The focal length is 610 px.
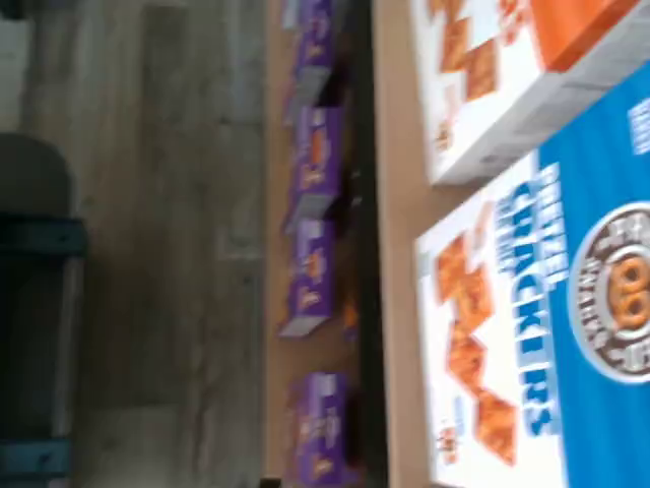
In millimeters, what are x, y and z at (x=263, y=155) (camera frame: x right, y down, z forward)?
(-132, -188, 1153)

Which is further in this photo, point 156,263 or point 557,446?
point 156,263

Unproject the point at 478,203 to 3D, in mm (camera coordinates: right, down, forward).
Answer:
(71, -25, 299)

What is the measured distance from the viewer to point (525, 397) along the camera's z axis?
0.25 m

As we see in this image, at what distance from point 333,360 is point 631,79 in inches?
33.14

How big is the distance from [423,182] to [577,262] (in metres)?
0.18

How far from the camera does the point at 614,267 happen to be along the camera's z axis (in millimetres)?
204

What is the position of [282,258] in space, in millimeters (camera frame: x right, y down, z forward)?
(-85, 6, 1016)

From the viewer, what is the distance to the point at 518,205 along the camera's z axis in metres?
0.26

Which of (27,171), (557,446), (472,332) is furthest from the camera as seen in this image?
(27,171)

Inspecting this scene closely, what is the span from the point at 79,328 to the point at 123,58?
509 mm

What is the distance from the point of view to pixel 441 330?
331 millimetres

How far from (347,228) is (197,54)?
0.48 m

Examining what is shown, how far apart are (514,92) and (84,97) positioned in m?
1.00

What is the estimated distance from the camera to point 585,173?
0.22 meters

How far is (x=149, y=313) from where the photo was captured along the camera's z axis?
1.03m

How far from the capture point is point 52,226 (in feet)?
2.26

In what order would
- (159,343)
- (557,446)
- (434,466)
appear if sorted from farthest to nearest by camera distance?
(159,343) > (434,466) > (557,446)

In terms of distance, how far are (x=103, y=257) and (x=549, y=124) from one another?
34.82 inches

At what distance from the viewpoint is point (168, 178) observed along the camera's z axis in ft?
3.62

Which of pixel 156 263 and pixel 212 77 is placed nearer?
pixel 156 263

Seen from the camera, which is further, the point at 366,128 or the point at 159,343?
the point at 159,343

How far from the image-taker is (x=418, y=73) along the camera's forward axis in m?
0.41
